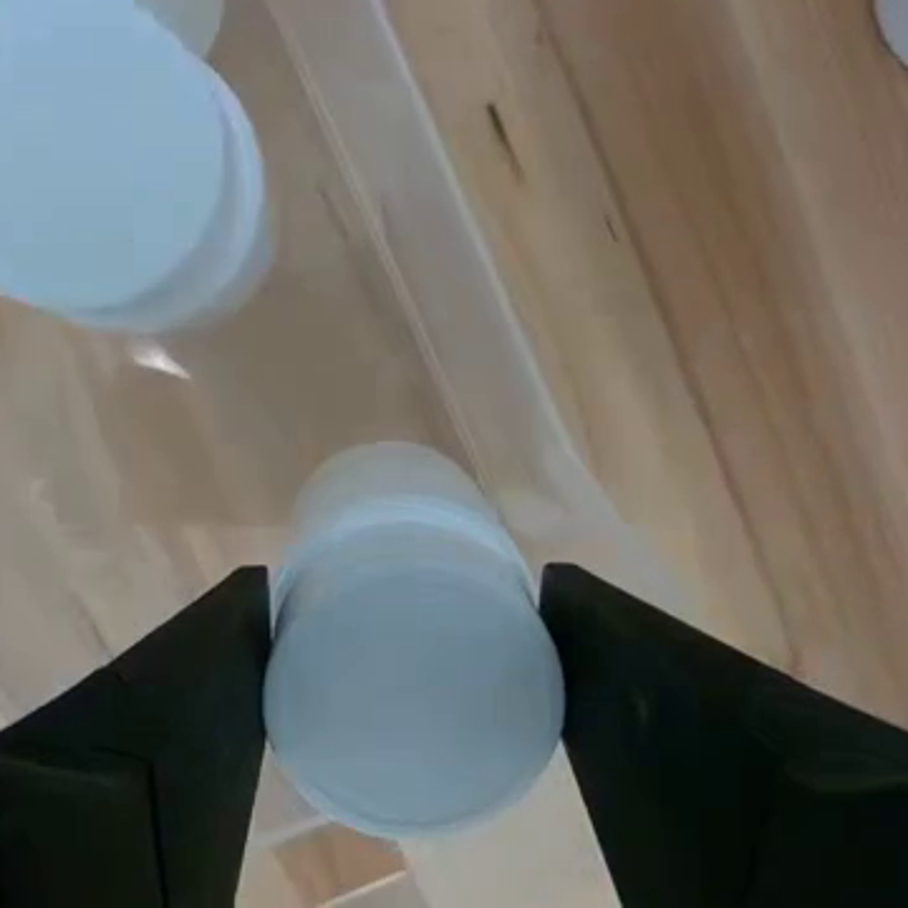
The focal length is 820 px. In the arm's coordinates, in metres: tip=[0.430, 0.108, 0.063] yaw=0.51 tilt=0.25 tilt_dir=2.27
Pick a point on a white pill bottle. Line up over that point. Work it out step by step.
White pill bottle: pixel (409, 662)
Going straight down, the gripper lands at: (416, 605)
Gap right in the image ≈ -0.001 m
Gap up in the image ≈ -0.002 m
Image right, in the arm's axes = (cos(yaw), sin(yaw)) = (cos(0.51), sin(0.51)) = (0.873, 0.488)
Image up, in the arm's axes = (-sin(yaw), cos(yaw)) = (-0.488, 0.873)
Move = gap right · image right + gap up · image up = -0.001 · (0.873, 0.488) + (-0.002) · (-0.488, 0.873) = (0.000, -0.002) m
New position = tip + move = (0.430, 0.108) + (0.000, -0.002) = (0.430, 0.106) m
Distance to move = √(0.000² + (-0.002)²) = 0.002 m
Lined up already (within 0.02 m)? 0.002 < 0.02, so yes
